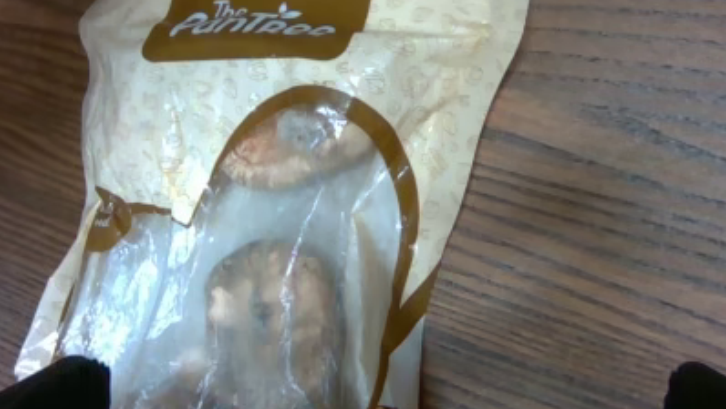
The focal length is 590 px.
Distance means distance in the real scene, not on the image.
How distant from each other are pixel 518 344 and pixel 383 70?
0.09m

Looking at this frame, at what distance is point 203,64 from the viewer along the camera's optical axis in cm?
18.0

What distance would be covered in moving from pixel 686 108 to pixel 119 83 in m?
0.17

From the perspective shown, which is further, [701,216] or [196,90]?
[196,90]

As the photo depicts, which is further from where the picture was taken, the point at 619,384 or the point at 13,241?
the point at 13,241

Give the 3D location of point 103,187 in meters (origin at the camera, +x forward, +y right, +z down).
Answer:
(0.199, -0.086, -0.006)

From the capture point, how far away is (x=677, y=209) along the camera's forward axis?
0.15 m

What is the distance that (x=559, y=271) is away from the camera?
16.4 cm

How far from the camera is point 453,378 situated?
0.17m

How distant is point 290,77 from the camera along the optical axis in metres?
0.17

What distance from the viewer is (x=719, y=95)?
153mm

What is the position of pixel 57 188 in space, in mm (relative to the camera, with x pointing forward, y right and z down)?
(229, -116, -6)

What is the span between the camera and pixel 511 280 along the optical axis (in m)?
0.17

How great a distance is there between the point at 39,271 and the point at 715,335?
22.8cm

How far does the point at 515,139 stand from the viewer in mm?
171

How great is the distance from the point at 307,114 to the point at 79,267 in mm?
97

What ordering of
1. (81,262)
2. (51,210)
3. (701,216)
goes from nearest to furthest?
(701,216), (81,262), (51,210)

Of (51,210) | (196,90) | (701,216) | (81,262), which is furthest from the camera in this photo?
(51,210)

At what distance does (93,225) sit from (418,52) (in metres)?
0.12

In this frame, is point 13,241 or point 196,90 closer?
point 196,90

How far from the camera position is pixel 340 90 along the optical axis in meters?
0.17

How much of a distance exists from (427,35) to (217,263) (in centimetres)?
9.0

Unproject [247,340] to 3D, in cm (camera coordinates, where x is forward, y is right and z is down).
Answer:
(16.5, -3.1, 3.7)
